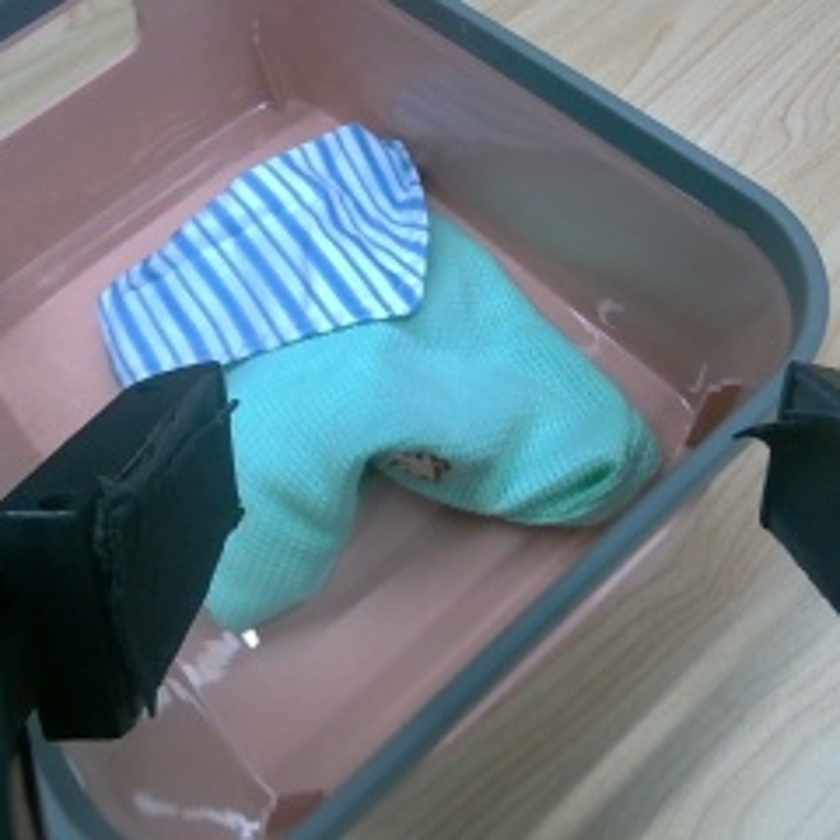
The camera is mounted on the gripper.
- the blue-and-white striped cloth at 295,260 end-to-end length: 115 mm
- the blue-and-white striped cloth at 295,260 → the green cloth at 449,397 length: 72 mm
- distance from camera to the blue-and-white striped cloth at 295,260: 243 mm
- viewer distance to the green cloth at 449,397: 215 mm
